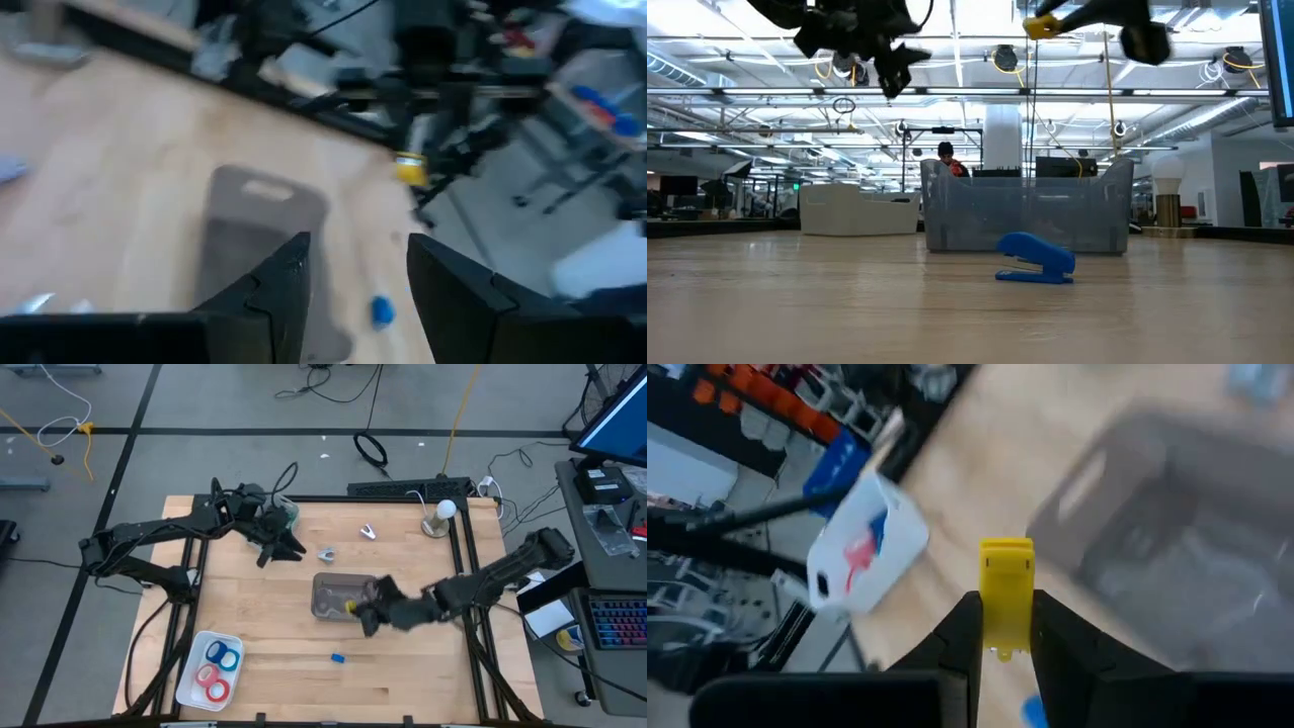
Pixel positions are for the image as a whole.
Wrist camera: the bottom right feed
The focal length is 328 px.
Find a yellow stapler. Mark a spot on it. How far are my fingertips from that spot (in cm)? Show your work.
Where the fingertips would meet: pixel (1003, 604), depth: about 10.9 cm
Yellow stapler: pixel (1007, 599), depth: about 9.8 cm
Forward = object depth - fingertip depth = 9.8 - 10.9 = -1.1 cm
Right of the fingertips: about 0.0 cm
Down from the fingertips: about -0.3 cm
Straight-line distance = sqrt(forward^2 + right^2 + down^2) = sqrt((-1.1)^2 + 0.0^2 + (-0.3)^2) = 1.1 cm
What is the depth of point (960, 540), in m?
0.437
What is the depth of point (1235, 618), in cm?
22.5
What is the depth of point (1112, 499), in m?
0.294
